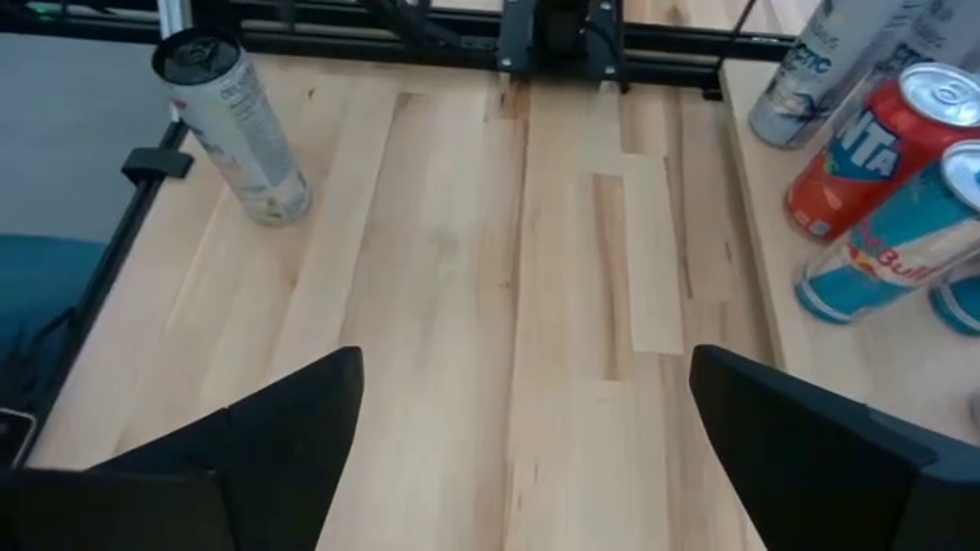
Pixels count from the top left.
If the white can at pixel x=205, y=69 were moved to the other side of the beverage can at pixel x=921, y=115, which way would it travel in the picture, right or left? right
Looking at the front of a transparency of this image, is the white can at pixel x=205, y=69 on the right or left of the beverage can at pixel x=921, y=115? left
To keep the blue can at pixel x=916, y=236 in view, which half of the photo should you cover, the left or right? left
Suppose the picture is shown in a mirror. Does the blue can at pixel x=916, y=236 then appear on the left? yes
